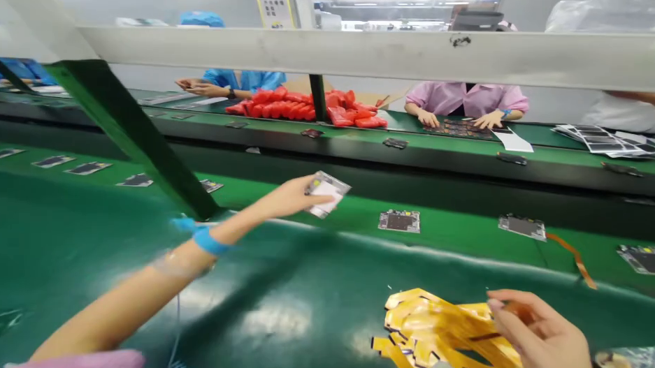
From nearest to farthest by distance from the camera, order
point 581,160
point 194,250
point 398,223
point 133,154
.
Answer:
point 194,250 < point 133,154 < point 398,223 < point 581,160

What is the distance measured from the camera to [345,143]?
2.663ft

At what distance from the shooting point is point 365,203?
568mm

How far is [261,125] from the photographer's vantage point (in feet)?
3.381

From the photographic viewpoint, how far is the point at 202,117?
1.161m

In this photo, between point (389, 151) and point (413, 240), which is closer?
point (413, 240)

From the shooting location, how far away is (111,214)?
2.303ft

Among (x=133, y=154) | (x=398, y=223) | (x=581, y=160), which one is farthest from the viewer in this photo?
(x=581, y=160)

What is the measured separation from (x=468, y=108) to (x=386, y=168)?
727 mm

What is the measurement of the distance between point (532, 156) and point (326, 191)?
2.584 ft

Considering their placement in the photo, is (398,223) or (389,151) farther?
(389,151)

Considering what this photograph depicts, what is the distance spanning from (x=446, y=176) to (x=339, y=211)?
1.184 feet

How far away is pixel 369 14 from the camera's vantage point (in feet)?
5.007

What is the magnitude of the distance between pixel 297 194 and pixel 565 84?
0.381 meters

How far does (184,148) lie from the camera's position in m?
0.890

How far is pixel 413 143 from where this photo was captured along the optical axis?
0.786 m

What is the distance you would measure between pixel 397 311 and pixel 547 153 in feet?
2.804

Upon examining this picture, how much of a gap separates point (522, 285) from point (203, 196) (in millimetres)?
657

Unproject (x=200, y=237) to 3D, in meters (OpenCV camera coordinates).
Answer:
(-0.170, 0.094, 0.360)

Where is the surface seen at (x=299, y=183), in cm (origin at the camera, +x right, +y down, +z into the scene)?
(-4.5, -0.4, 40.0)

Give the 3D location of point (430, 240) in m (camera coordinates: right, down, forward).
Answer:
(0.215, 0.154, 0.450)

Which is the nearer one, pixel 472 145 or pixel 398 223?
pixel 398 223

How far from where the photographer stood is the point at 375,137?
2.733 ft
